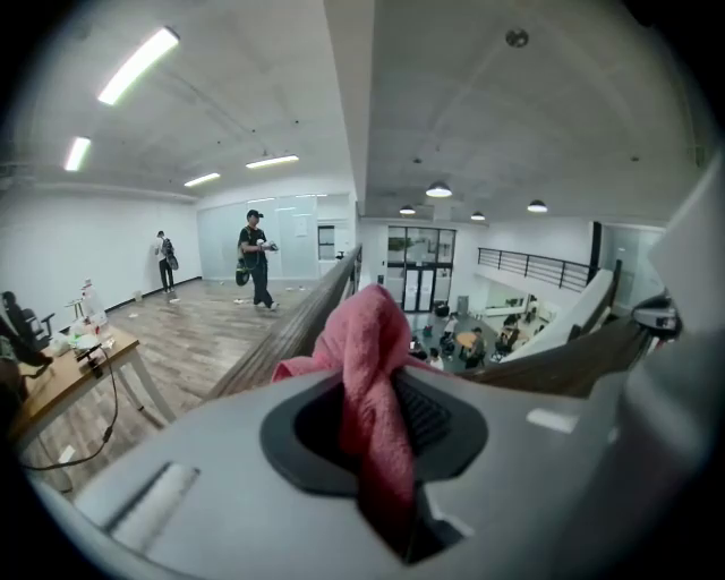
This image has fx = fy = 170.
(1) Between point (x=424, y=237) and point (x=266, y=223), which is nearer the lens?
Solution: point (x=266, y=223)
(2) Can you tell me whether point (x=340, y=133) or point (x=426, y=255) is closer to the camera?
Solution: point (x=340, y=133)
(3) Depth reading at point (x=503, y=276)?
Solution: 5.76 m
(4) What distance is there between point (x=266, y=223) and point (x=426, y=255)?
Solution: 6.76 m
